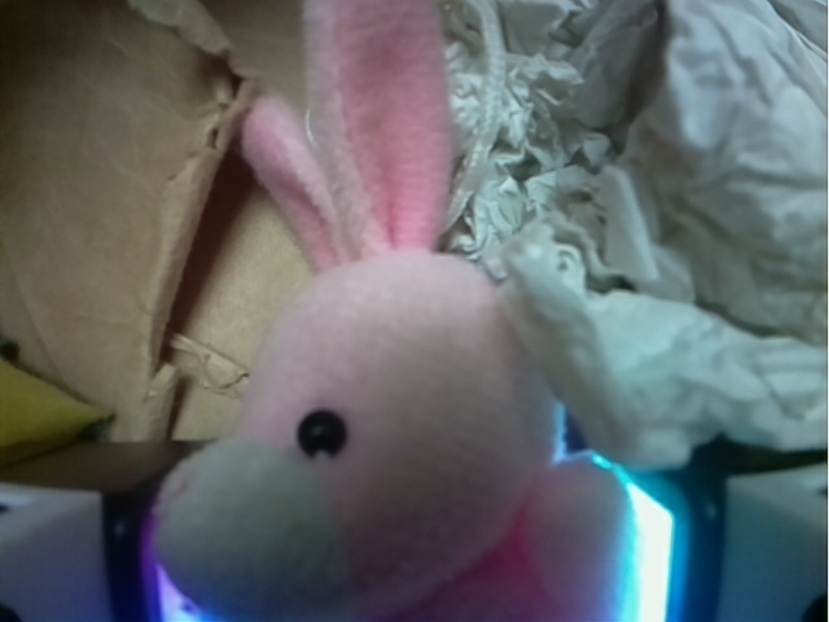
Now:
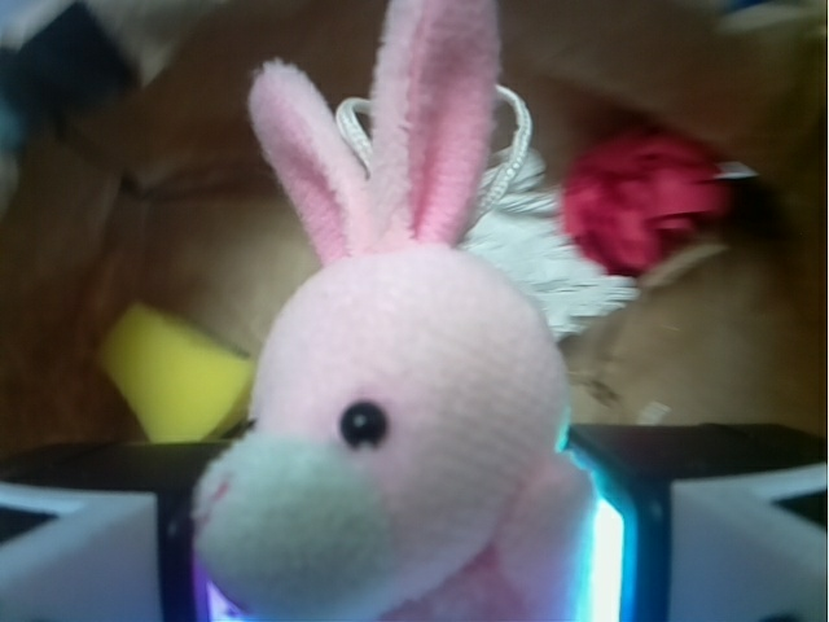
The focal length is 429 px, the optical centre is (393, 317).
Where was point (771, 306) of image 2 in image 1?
out of view
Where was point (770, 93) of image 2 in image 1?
out of view
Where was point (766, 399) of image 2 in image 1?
out of view
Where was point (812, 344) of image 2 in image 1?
out of view
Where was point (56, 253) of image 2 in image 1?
out of view
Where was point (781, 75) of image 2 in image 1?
out of view
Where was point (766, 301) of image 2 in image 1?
out of view
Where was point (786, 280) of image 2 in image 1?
out of view
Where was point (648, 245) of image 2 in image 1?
out of view
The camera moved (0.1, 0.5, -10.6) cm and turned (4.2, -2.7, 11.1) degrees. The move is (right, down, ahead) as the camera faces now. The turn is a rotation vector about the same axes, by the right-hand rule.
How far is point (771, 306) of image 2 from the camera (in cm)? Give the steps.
Same point in image 1: out of view, so can't triangulate
Depth by eye: about 15.0 cm
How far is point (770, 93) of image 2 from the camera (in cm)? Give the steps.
Same point in image 1: out of view, so can't triangulate
Depth by eye: about 9.7 cm
